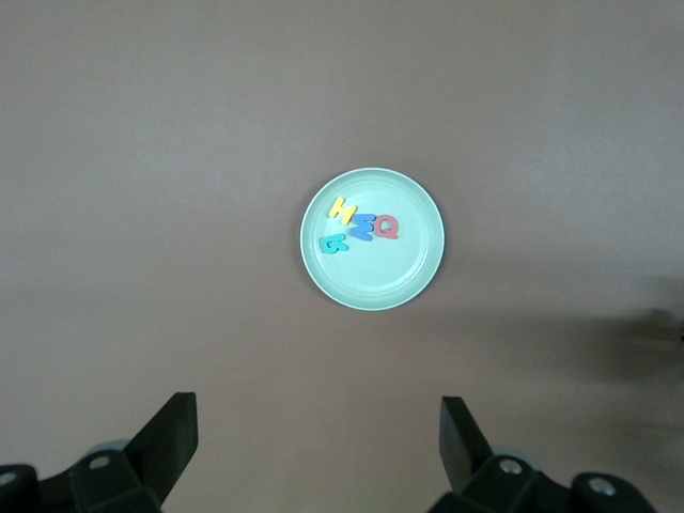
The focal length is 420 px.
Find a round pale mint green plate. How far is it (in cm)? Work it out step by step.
Position in the image: (381, 273)
Endpoints: (300, 238), (444, 238)
Span in the image = 444 - 300 = 144 px
Physical span ~ 20.0 cm
Depth = focal length * physical span / span in the image = 420 * 20.0 / 144 = 58.3 cm
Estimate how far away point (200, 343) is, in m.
0.636
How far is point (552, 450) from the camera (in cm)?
63.6
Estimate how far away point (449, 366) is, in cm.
62.4
